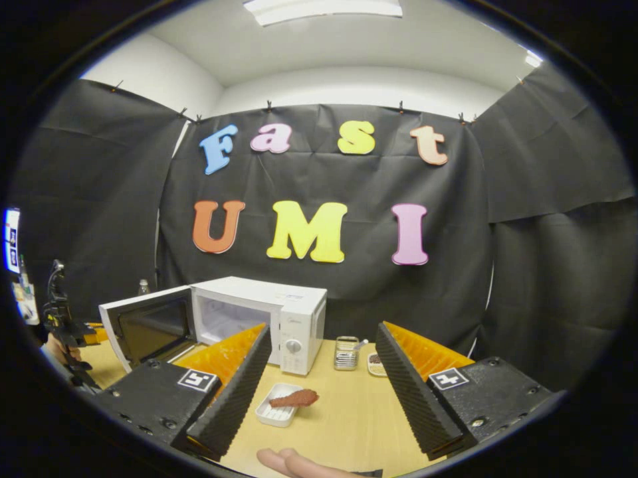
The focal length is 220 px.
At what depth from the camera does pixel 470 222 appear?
0.84 meters

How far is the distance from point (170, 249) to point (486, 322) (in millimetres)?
1707

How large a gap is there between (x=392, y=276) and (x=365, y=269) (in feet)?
0.41

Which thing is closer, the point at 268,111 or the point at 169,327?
the point at 169,327

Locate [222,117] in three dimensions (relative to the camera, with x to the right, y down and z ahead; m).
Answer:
(-0.639, -0.925, 1.087)

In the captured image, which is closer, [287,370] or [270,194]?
[287,370]

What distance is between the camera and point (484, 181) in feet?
2.73

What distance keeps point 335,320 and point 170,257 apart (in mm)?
951

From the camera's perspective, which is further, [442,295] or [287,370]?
[442,295]

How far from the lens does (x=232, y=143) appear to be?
1.06m

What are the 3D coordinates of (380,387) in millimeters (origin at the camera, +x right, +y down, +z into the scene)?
(180, 484, 449)

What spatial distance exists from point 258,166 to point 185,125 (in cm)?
77.3

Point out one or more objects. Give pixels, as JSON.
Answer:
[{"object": "table", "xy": [347, 418]}, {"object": "microwave", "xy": [262, 318]}, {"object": "small white tray", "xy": [275, 412]}]

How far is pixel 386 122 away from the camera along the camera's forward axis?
98.2 cm

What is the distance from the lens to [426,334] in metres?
0.81

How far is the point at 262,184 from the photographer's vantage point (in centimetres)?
103.5

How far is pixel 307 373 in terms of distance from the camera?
0.47m

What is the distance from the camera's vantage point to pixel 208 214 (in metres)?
1.00
